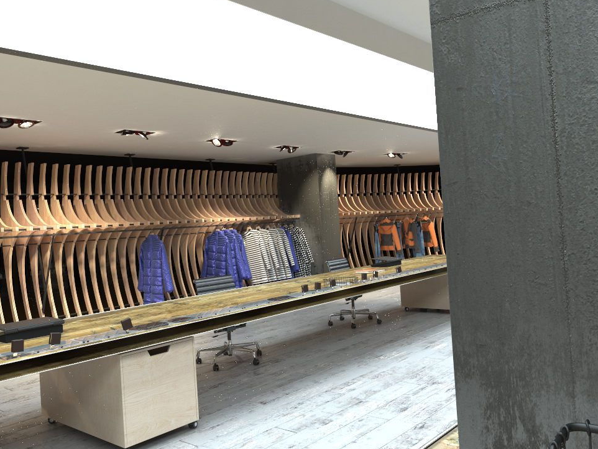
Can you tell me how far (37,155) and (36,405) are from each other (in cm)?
653

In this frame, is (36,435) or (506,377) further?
(36,435)

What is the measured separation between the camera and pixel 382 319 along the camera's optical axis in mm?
7440

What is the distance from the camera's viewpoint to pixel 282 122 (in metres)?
7.59

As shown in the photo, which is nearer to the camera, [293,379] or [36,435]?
[36,435]

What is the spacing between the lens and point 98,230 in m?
8.67

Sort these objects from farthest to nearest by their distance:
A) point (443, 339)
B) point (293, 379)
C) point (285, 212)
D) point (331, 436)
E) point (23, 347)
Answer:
1. point (285, 212)
2. point (443, 339)
3. point (293, 379)
4. point (331, 436)
5. point (23, 347)

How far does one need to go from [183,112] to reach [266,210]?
5.18m

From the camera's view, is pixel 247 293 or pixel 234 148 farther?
pixel 234 148

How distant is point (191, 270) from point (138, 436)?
51.0 feet

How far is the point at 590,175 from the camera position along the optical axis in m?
0.86

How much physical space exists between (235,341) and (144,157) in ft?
16.1

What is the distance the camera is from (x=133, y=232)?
9323mm

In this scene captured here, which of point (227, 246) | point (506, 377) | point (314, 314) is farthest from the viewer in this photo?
point (227, 246)

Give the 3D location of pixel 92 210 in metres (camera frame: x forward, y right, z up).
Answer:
(8.76, -3.28, 0.22)

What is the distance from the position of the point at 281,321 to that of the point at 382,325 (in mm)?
1531

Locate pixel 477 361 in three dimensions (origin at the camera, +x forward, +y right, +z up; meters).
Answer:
(0.99, 0.32, -0.25)

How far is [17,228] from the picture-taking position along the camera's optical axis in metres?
7.22

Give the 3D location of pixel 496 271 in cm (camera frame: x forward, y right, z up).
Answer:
(96, 34, -8)

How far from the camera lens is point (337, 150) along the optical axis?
36.1 feet

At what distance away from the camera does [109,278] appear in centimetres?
1643

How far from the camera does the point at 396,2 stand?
11.8 ft

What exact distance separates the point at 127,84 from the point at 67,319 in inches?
90.8
